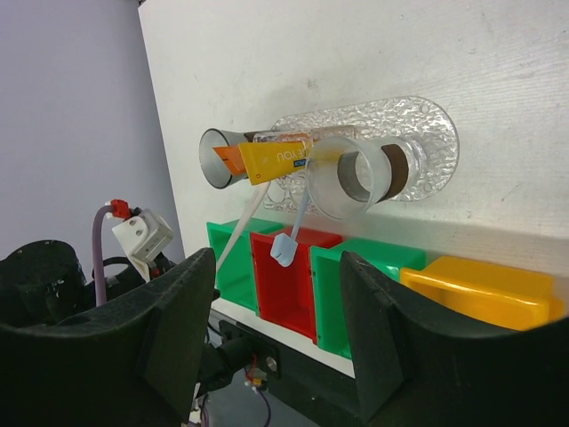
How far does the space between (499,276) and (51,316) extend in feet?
1.35

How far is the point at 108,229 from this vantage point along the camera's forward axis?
0.81 metres

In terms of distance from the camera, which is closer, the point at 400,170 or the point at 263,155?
the point at 400,170

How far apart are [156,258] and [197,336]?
287 millimetres

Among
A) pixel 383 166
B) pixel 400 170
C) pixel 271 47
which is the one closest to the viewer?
pixel 383 166

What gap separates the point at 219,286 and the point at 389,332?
22.63 inches

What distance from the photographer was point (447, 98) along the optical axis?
34.9 cm

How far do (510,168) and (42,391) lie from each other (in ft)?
1.23

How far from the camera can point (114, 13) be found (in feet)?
2.62

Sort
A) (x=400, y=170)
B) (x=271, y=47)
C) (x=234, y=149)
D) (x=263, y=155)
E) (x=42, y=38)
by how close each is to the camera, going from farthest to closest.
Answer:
(x=42, y=38), (x=271, y=47), (x=234, y=149), (x=263, y=155), (x=400, y=170)

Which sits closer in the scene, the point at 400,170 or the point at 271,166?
the point at 400,170

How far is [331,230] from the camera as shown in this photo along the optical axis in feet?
1.66

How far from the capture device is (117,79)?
0.81m

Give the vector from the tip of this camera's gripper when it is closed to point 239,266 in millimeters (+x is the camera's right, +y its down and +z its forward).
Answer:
(-77, 82, 500)

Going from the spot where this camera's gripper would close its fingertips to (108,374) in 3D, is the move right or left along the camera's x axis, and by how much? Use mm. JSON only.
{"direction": "left", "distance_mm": 26}

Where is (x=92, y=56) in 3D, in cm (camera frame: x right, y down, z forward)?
(-42.5, -34.7, 77.1)

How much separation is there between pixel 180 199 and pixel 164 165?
0.407 feet

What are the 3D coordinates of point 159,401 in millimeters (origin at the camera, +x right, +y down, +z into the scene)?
(-29, 45, 82)

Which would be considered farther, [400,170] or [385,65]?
[385,65]

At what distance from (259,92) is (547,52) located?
371mm

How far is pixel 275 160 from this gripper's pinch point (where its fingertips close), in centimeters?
23.9

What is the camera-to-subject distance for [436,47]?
1.135ft

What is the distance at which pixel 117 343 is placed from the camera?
61mm

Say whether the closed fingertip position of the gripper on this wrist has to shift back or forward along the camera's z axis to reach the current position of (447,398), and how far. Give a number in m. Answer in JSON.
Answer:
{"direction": "back", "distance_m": 0.091}

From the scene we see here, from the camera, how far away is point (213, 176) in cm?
50.5

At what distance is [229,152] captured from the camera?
394mm

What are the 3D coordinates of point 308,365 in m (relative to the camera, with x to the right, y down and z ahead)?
(0.046, 0.269, 0.613)
